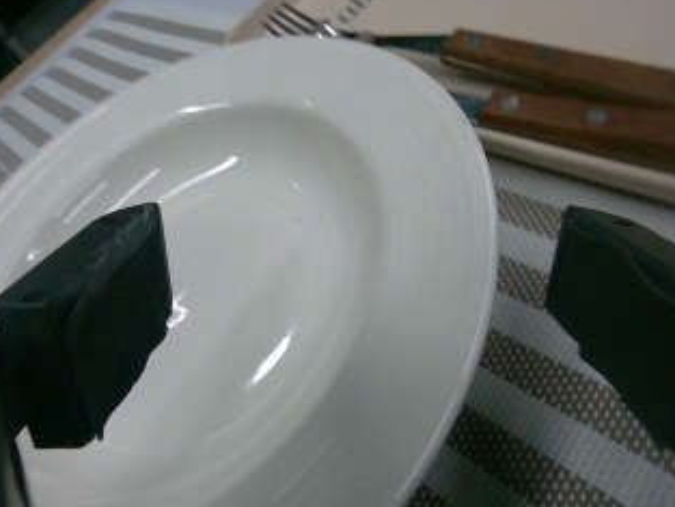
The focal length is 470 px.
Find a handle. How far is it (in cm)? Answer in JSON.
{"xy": [598, 78], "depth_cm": 14.7}
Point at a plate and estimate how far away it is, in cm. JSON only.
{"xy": [298, 145], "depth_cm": 17.8}
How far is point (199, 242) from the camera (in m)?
0.186
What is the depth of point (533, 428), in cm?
11.5
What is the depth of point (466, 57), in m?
0.173
